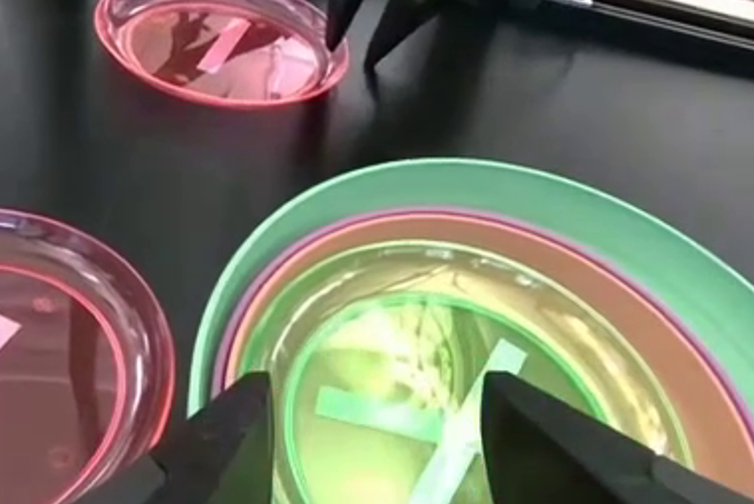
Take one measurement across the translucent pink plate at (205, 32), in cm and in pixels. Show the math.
Physical span ≈ 16.1 cm
Edges: (97, 17), (347, 63)
Span in pixels = √((347 - 97)² + (63 - 17)²) = 254 px
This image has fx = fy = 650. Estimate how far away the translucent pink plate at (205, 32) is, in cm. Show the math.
Distance from the camera = focal length · physical span / span in pixels = 650 · 16.1 / 254 = 41.2 cm
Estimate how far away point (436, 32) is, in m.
0.495
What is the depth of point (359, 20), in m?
0.480
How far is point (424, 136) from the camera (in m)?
0.395
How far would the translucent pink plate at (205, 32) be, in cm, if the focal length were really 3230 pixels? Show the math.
Distance from the camera = focal length · physical span / span in pixels = 3230 · 16.1 / 254 = 204.7 cm
